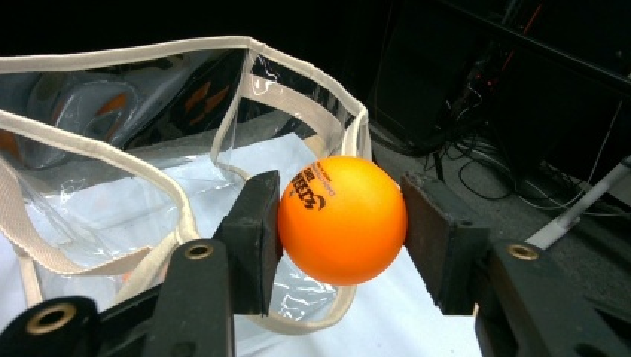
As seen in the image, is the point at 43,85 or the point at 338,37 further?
the point at 338,37

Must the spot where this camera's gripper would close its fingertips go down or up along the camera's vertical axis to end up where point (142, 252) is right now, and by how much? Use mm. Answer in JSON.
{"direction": "down", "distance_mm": 34}

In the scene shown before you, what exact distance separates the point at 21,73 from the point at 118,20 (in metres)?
0.694

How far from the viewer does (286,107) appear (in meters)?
0.343

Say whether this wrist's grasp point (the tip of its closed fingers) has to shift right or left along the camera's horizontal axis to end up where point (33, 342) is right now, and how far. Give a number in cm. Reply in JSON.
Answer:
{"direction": "left", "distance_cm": 5.1}

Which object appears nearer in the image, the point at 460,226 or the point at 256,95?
the point at 460,226

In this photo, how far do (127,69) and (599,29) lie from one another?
156.5cm

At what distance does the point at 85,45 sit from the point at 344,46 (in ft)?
2.953

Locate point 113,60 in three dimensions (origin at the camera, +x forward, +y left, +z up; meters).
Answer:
(0.233, 0.146, 0.085)

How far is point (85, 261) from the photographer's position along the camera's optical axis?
1.055ft

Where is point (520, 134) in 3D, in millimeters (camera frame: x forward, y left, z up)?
(1502, -959, 202)

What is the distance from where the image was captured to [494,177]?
5.270 feet

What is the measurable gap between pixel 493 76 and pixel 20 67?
189.9 centimetres

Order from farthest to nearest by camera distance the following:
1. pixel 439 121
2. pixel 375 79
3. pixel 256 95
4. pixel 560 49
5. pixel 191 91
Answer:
pixel 439 121
pixel 375 79
pixel 560 49
pixel 256 95
pixel 191 91

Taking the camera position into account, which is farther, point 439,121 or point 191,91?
point 439,121

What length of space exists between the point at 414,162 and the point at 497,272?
1.615 meters

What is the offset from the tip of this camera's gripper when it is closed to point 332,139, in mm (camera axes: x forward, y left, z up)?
(174, -7, 41)

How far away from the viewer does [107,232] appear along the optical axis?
0.345 m

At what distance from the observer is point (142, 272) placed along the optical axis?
149mm

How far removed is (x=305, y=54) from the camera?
1241mm

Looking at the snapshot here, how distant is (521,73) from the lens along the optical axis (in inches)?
59.73

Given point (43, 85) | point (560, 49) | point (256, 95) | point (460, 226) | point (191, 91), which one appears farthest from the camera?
point (560, 49)

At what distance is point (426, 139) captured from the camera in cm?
160.6

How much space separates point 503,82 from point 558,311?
6.348 ft

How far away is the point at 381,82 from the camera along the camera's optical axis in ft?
5.080

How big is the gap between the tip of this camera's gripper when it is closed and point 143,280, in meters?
0.104

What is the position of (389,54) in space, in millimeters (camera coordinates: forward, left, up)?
(1442, -332, 552)
